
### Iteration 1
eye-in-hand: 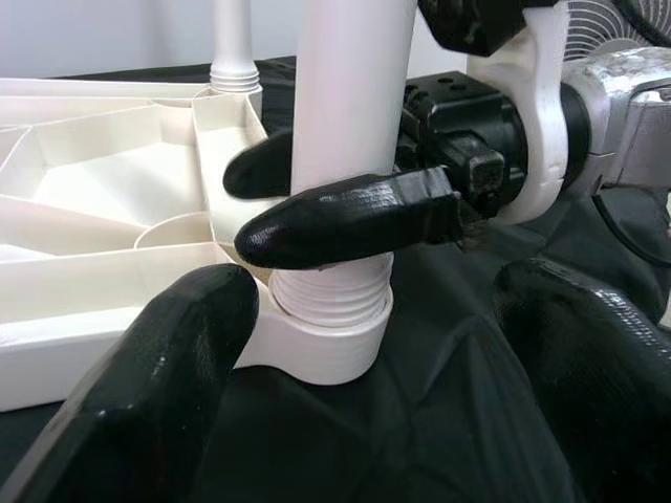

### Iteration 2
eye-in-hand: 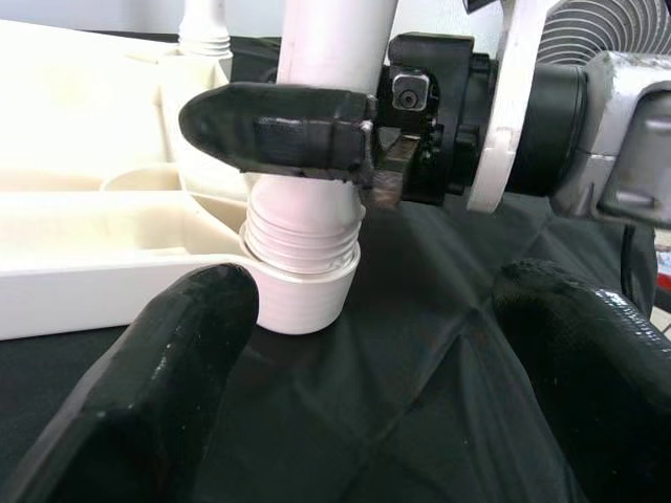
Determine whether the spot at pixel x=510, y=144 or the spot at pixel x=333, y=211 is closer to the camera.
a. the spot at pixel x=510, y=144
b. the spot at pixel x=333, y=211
a

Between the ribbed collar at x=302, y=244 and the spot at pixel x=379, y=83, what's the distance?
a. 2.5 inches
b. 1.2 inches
a

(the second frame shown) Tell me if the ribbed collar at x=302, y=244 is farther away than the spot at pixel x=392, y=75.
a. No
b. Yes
b

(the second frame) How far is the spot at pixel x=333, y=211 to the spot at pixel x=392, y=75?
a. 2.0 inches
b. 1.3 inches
a

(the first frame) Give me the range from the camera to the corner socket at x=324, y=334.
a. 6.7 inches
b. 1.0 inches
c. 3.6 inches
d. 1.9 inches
a

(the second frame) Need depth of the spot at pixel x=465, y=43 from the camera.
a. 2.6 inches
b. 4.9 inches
b

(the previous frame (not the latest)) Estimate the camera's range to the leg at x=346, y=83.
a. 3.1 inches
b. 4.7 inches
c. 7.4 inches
b

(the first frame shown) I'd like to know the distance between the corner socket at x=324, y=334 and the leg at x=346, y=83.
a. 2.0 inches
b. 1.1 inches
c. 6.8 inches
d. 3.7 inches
d

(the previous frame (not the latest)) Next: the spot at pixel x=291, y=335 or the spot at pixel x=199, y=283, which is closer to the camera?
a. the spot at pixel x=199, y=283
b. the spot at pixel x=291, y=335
a

